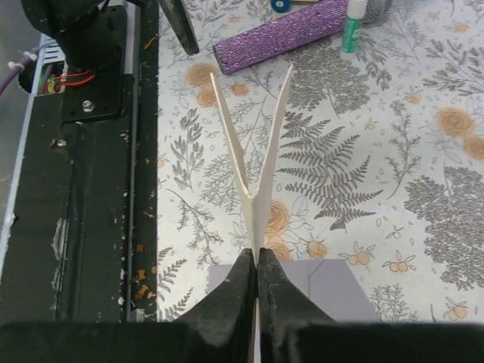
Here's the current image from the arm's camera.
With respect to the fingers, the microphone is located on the right.
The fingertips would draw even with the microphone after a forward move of 15.1 inches.
